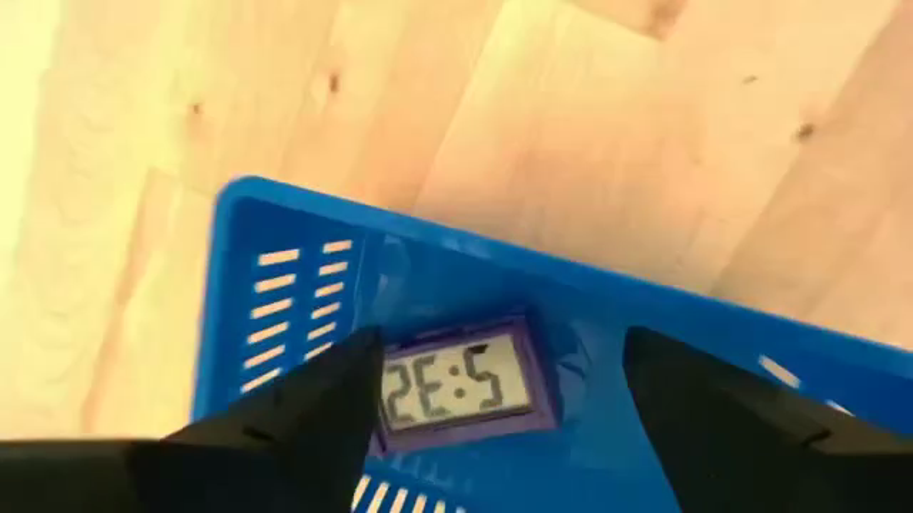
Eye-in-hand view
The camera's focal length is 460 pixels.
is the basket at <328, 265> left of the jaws yes
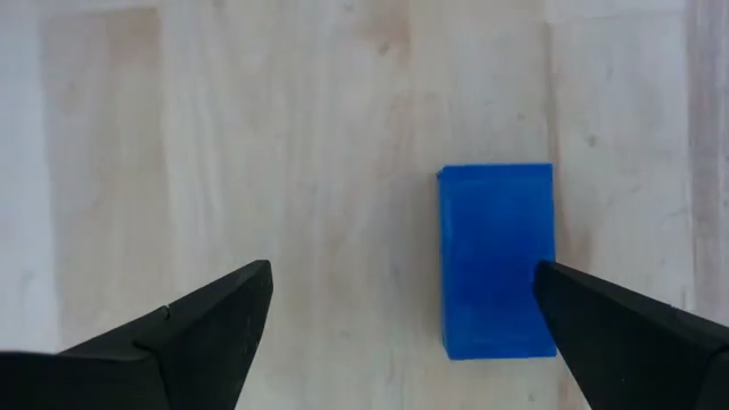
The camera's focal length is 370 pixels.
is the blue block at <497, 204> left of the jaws no
